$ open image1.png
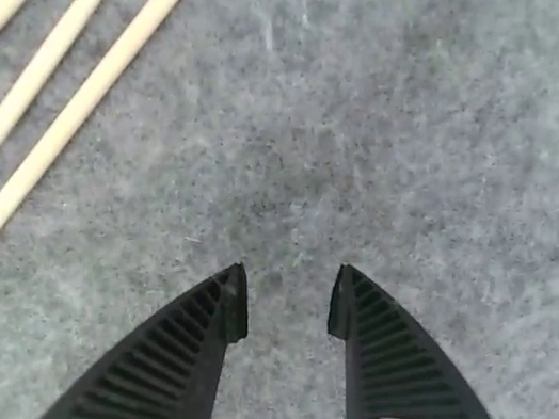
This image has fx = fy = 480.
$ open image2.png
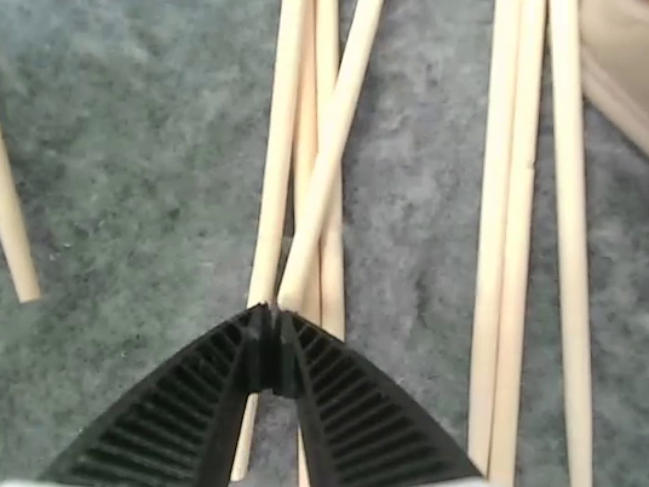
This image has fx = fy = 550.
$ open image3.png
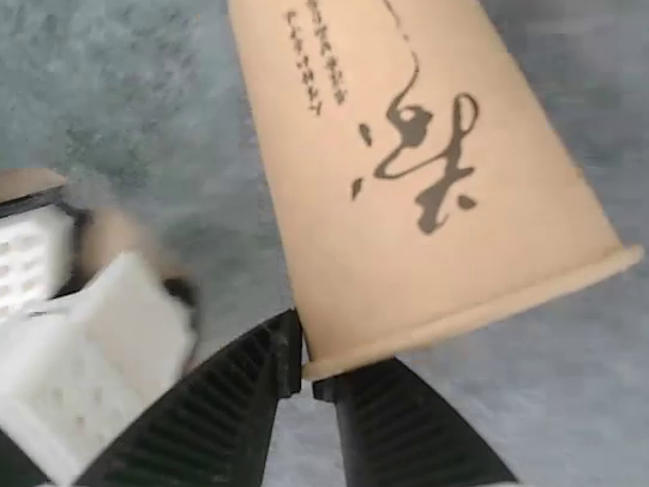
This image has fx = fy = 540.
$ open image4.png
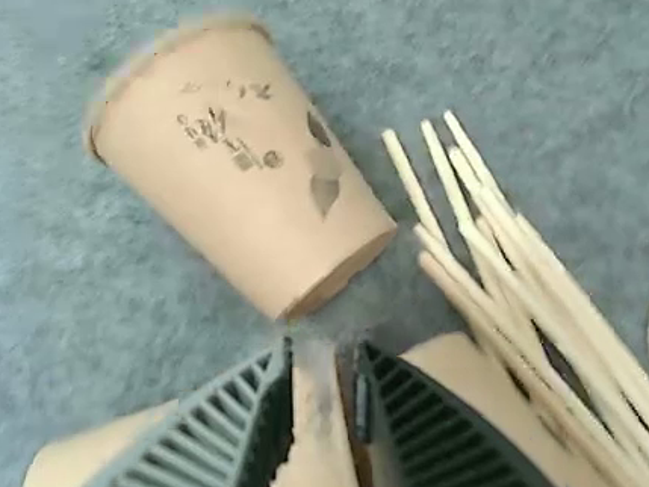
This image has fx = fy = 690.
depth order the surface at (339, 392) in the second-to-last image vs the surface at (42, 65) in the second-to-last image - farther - The surface at (42, 65) in the second-to-last image.
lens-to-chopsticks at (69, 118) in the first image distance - 130 millimetres.
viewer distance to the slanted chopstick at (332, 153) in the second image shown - 137 millimetres.
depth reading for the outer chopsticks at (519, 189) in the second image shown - 138 millimetres.
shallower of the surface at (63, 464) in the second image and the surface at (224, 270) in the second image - The surface at (63, 464) in the second image.
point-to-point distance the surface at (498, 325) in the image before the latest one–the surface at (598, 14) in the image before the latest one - 123 millimetres.
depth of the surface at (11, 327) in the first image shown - 136 millimetres.
